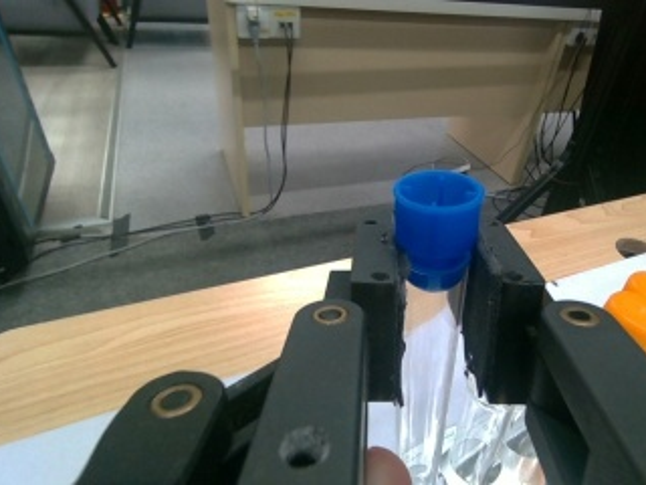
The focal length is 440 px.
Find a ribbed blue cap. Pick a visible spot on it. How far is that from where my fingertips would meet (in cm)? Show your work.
Where the fingertips would meet: pixel (420, 250), depth ~ 11.2 cm
Ribbed blue cap: pixel (451, 188), depth ~ 9.9 cm
Forward = object depth - fingertip depth = 9.9 - 11.2 = -1.3 cm
Right of the fingertips ~ 0.6 cm
Down from the fingertips ~ -1.4 cm
Straight-line distance = sqrt(forward**2 + right**2 + down**2) = sqrt((-1.3)**2 + 0.6**2 + (-1.4)**2) = 2.0 cm
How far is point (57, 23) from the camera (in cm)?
261.8
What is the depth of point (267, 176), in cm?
172.6
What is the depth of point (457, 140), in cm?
230.3
